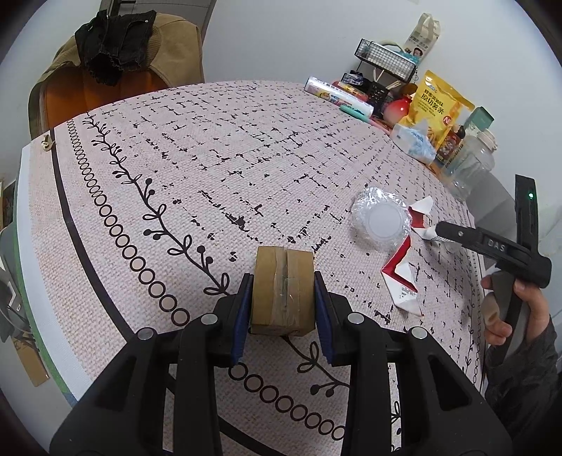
[request] What's the distance from my viewpoint to the spot at pixel [247, 185]? Give it in m. Digits only.
[reply] 0.19
[request] What's the distance from my viewpoint to the spot at pixel [244, 63]? Give it in m. Digits only.
[reply] 1.12
[request] What's the distance from my viewpoint to the spot at pixel [211, 174]? Give it in m. Digits only.
[reply] 0.18
[request] What's the distance from my viewpoint to the spot at pixel [346, 222]? Give it in m. Digits only.
[reply] 0.20
[request] What's the distance from my viewpoint to the spot at pixel [198, 147]? Give it in m. Digits only.
[reply] 0.20
[request] What's the distance from my viewpoint to the spot at pixel [208, 166]? Give it in m. Digits only.
[reply] 0.19
